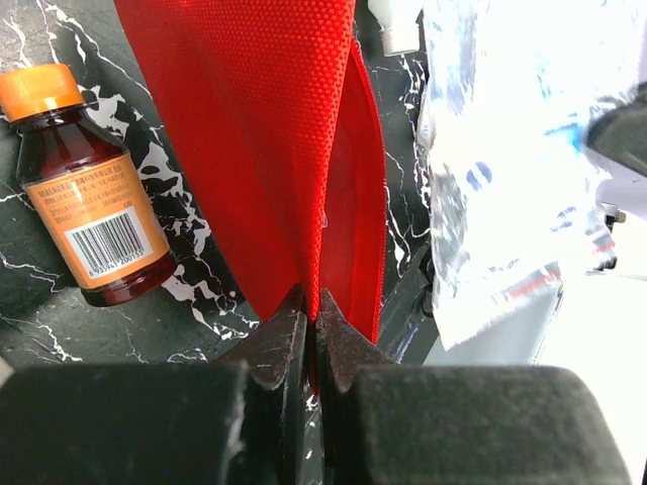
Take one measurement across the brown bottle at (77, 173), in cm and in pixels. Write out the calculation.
True size ≈ 9.8 cm
Edge pixels: (18, 69), (144, 291)
Size in pixels = √((144 − 18)² + (291 − 69)²) = 255 px
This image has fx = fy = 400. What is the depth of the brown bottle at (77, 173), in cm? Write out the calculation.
Distance = focal length × true size ÷ size in pixels = 400 × 9.8 ÷ 255 = 15.4 cm
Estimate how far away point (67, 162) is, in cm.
15.4
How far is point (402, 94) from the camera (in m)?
0.37
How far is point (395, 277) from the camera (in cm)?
40.2
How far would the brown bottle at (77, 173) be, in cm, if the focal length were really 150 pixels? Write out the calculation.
Distance = focal length × true size ÷ size in pixels = 150 × 9.8 ÷ 255 = 5.8 cm
